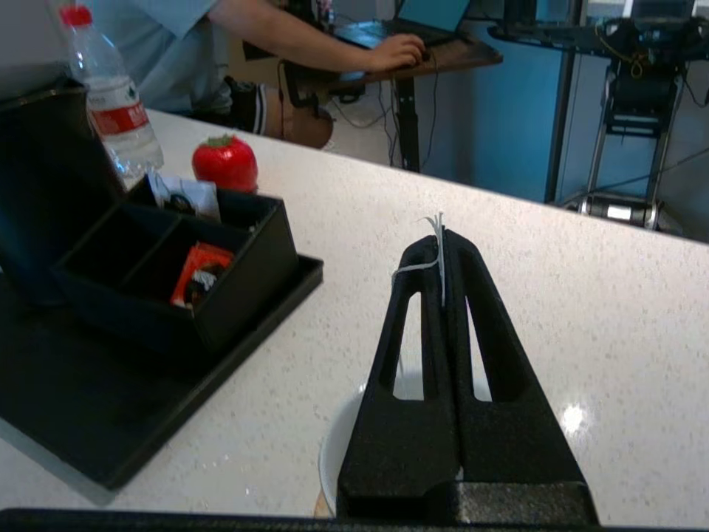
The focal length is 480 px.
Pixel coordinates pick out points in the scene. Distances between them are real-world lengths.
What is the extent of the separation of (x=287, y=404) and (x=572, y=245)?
0.302 meters

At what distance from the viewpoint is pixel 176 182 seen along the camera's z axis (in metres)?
0.444

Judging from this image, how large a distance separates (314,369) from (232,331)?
2.84 inches

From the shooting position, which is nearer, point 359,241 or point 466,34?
point 359,241

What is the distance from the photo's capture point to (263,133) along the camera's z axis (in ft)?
4.594

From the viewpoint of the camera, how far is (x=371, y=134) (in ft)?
6.016

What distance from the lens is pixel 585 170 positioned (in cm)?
153.5

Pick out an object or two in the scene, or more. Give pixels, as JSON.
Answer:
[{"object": "thin white string", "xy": [439, 261]}]

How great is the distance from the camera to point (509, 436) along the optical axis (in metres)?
0.073

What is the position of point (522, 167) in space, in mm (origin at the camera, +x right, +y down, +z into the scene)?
(597, -352, 1645)

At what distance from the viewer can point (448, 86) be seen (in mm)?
1674

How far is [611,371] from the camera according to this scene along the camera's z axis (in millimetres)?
326

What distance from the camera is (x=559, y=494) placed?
0.200 feet

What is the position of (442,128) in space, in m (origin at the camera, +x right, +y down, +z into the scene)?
(0.335, -0.522, 1.782)

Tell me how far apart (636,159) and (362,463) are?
1.411 metres

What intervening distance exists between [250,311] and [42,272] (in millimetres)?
219

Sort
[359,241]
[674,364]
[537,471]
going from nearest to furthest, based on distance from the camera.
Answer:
[537,471] → [674,364] → [359,241]

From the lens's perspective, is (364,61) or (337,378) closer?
(337,378)
